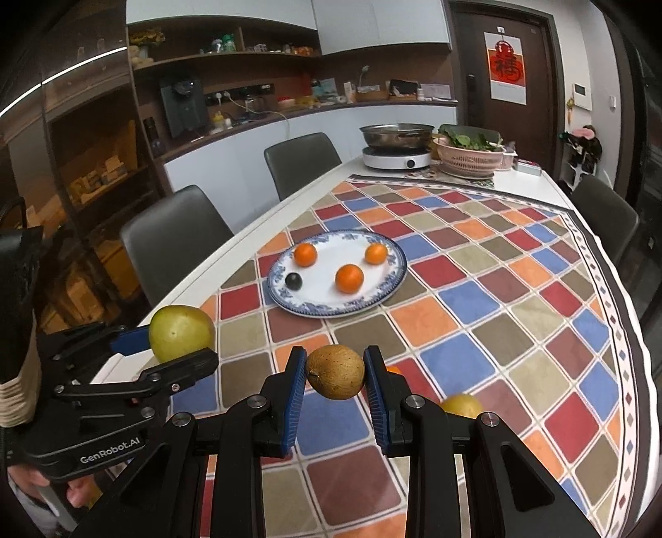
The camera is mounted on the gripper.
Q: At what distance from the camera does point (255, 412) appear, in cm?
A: 7
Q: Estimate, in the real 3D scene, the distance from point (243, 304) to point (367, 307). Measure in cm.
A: 19
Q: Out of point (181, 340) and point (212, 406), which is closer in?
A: point (181, 340)
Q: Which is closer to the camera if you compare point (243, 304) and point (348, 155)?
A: point (243, 304)
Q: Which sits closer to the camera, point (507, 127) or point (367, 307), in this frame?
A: point (367, 307)
